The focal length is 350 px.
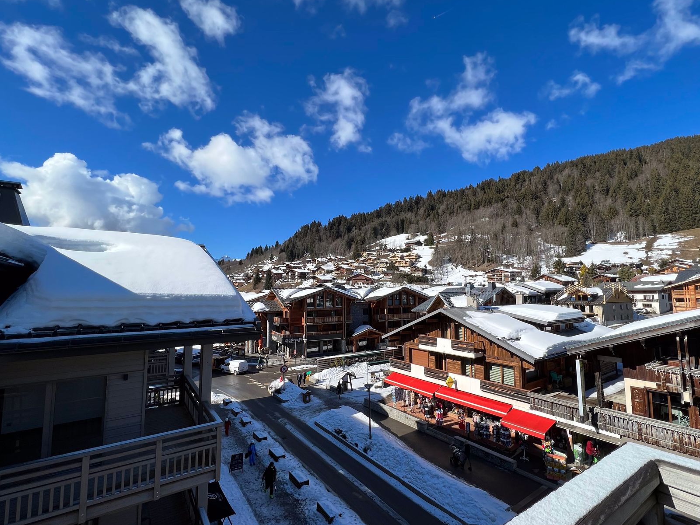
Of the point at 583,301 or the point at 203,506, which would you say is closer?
the point at 203,506

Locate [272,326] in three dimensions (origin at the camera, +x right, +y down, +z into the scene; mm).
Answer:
(-10429, 9022, 49915)

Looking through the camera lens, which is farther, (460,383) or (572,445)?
(460,383)

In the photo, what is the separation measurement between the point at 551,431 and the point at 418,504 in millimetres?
7865

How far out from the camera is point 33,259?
25.9ft

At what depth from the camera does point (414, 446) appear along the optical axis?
1920 centimetres

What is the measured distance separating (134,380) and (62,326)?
253 centimetres

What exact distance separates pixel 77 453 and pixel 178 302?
304cm

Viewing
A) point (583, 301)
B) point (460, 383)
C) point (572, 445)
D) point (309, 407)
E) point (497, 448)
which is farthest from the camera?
point (583, 301)

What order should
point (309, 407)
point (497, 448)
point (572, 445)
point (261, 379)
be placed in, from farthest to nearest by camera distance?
point (261, 379)
point (309, 407)
point (497, 448)
point (572, 445)

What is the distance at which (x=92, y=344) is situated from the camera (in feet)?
22.5

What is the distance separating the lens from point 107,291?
24.4 ft

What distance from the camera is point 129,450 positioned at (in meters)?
7.59

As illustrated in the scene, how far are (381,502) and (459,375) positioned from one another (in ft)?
32.7

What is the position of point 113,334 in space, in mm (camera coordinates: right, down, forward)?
(-4383, 1372, 6973)

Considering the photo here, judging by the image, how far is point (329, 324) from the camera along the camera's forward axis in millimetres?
45709

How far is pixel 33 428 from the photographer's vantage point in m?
7.77

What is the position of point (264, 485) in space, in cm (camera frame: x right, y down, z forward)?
(-365, 985, 1577)

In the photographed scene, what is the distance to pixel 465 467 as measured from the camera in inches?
663

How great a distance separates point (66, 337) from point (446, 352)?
65.4 ft

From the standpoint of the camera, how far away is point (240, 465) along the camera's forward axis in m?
17.3

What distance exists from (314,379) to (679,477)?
113 feet

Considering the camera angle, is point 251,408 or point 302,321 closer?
point 251,408
